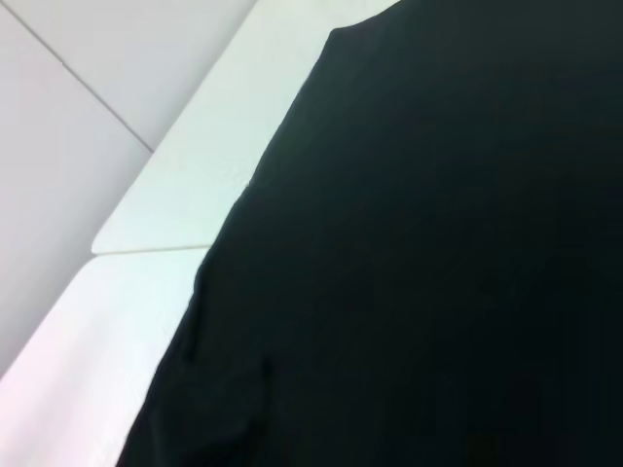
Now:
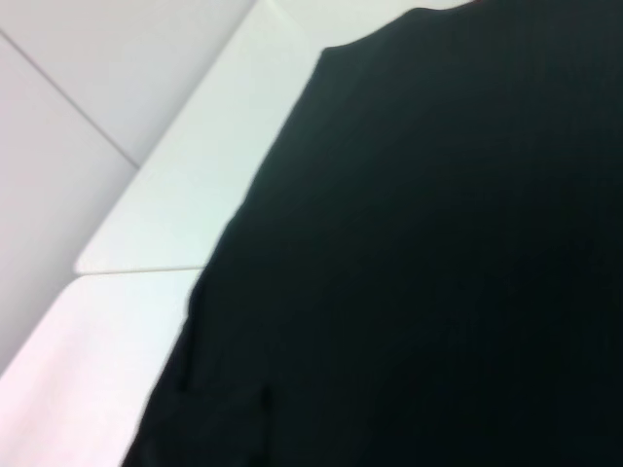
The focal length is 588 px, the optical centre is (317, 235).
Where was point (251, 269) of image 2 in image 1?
[256, 246]
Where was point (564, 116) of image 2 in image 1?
[561, 93]
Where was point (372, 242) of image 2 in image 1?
[371, 220]
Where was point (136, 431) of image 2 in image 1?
[144, 402]
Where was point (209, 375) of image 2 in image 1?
[215, 347]
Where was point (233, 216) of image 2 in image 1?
[240, 196]
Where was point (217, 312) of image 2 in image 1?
[223, 288]
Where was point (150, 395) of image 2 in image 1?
[159, 367]
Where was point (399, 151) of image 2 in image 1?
[401, 130]
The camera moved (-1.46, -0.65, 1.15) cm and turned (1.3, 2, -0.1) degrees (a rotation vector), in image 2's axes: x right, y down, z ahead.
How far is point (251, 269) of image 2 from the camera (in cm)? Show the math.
In image 1: (256, 246)
Lens distortion: small
Without the rotation = (256, 246) rotated by (-1.3, -2, 0.1) degrees = (235, 259)
Disparity in x = 235 − 251 = -16 px
Pixels from centre = 235 − 317 = -82 px
Depth = (focal length × move right − pixels from centre × move ahead) ÷ disparity = (588 × (-1.46) − (-82) × 1.15) ÷ (-16) = (-858.48 − (-94.3)) ÷ (-16) = -764.18 ÷ (-16) = 47.8 cm
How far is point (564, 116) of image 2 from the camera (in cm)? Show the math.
In image 1: (561, 93)
Lens distortion: small
Without the rotation = (561, 93) rotated by (-1.3, -2, 0.1) degrees = (536, 109)
Disparity in x = 536 − 564 = -28 px
Pixels from centre = 536 − 317 = 219 px
Depth = (focal length × move right − pixels from centre × move ahead) ÷ disparity = (588 × (-1.46) − 219 × 1.15) ÷ (-28) = (-858.48 − 251.85) ÷ (-28) = -1110.33 ÷ (-28) = 39.7 cm
